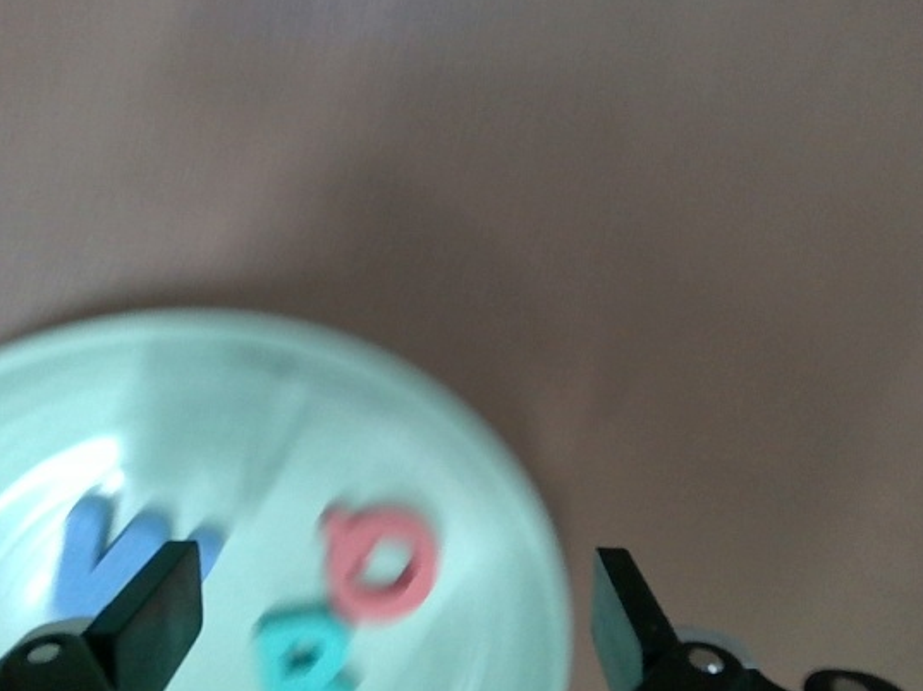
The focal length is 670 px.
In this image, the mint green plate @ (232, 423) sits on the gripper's left.
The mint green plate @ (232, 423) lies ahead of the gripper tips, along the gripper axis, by 12 millimeters.
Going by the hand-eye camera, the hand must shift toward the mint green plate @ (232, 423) up.
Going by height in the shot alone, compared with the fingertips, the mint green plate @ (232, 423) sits higher.
